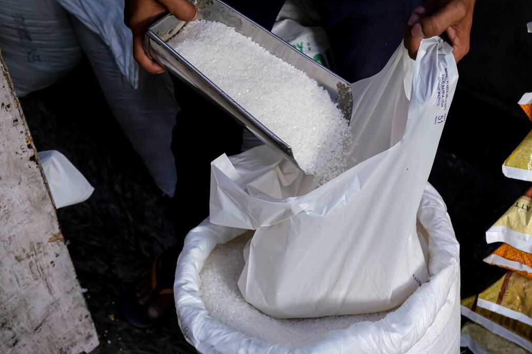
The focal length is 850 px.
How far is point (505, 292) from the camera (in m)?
1.322
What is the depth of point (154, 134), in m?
1.611
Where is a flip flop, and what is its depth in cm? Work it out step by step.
Pixel: (156, 292)
Endpoints: (130, 323), (175, 248)
Span in pixels = sqrt((175 - 130)^2 + (323 - 248)^2) = 87 px
Actual span ≈ 14.6 cm
Distance = focal length * actual span / span in pixels = 850 * 14.6 / 87 = 142.6 cm
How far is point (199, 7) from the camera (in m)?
1.162
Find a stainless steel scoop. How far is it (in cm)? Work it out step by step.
Pixel: (261, 39)
Endpoints: (150, 26), (350, 115)
Span in pixels = sqrt((350 - 150)^2 + (115 - 26)^2) = 219 px
Actual span ≈ 28.5 cm
Distance = focal length * actual span / span in pixels = 850 * 28.5 / 219 = 110.6 cm
